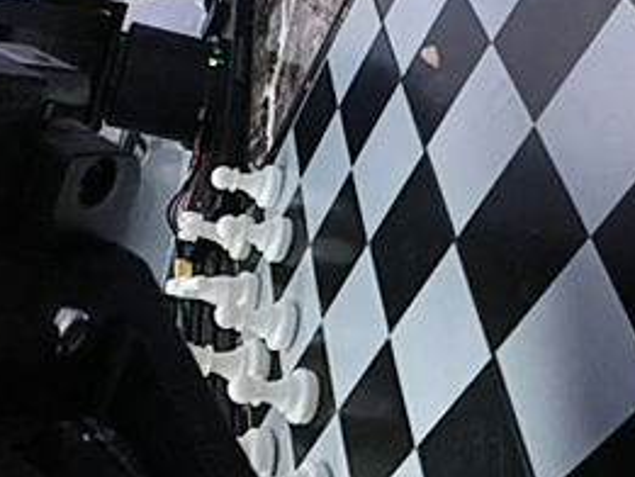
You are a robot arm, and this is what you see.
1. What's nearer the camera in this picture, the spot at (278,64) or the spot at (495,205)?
the spot at (495,205)
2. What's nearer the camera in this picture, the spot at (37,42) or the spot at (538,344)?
the spot at (538,344)
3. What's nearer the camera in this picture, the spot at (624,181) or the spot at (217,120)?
the spot at (624,181)
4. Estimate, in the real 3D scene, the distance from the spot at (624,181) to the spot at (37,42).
~0.354 meters
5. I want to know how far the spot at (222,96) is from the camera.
~0.459 meters
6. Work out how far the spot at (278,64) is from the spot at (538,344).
~0.289 meters
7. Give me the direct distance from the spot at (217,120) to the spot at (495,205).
~0.312 meters
